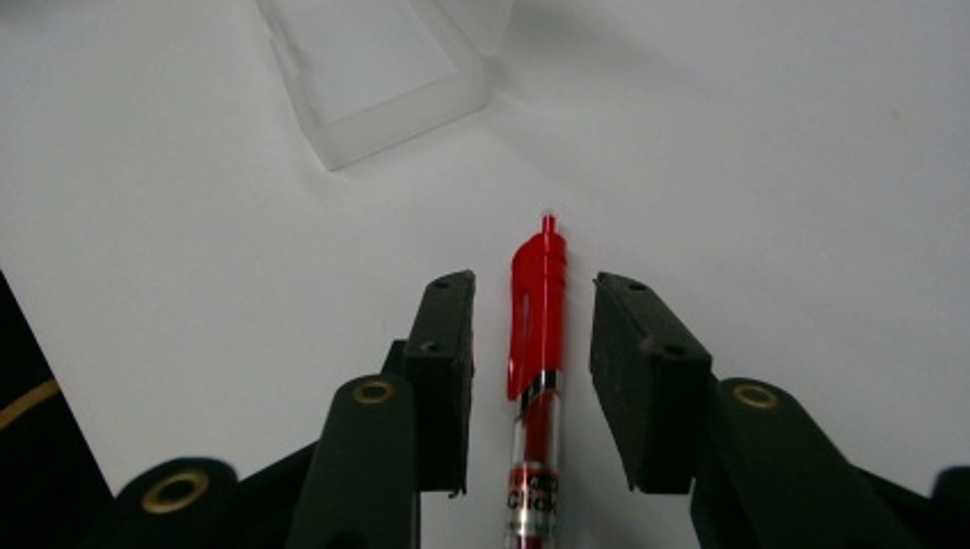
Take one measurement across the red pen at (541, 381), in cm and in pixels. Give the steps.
Real span ≈ 1.4 cm
Endpoints: (508, 381), (561, 382)
Span in the image = √((561 - 508)² + (382 - 381)²) = 53 px
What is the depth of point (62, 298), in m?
0.181
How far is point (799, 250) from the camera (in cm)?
14.5
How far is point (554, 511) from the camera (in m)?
0.116
